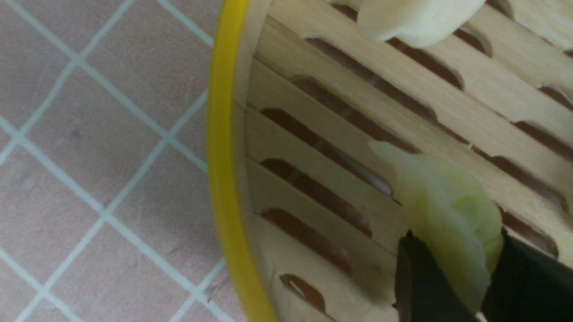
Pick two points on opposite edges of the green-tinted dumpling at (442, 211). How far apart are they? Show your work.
Actual size ≈ 2.3 cm
Edge pixels: (413, 233), (480, 185)
Size in the image = √((480 − 413)² + (233 − 185)²) = 82 px
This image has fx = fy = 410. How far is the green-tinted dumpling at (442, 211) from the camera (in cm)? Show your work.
Distance from the camera = focal length × actual size / size in the image = 410 × 2.3 / 82 = 11.5 cm
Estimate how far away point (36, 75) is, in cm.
16.3
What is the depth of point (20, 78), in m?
0.163
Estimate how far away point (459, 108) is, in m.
0.129
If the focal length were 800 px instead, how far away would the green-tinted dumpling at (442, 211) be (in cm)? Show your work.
Distance from the camera = focal length × actual size / size in the image = 800 × 2.3 / 82 = 22.4 cm
